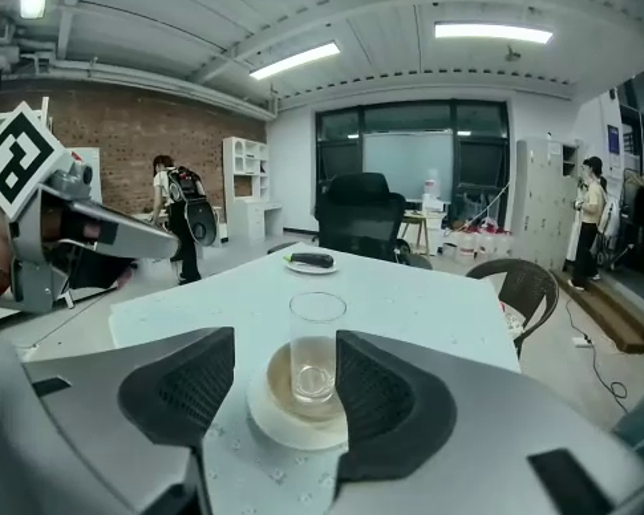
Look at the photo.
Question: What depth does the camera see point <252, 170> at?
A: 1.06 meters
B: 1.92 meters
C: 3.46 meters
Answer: C

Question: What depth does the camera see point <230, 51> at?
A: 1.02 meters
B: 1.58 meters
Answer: B

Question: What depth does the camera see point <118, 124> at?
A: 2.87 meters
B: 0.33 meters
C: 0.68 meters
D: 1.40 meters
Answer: D

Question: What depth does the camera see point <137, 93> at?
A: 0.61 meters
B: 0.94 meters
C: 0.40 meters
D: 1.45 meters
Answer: D

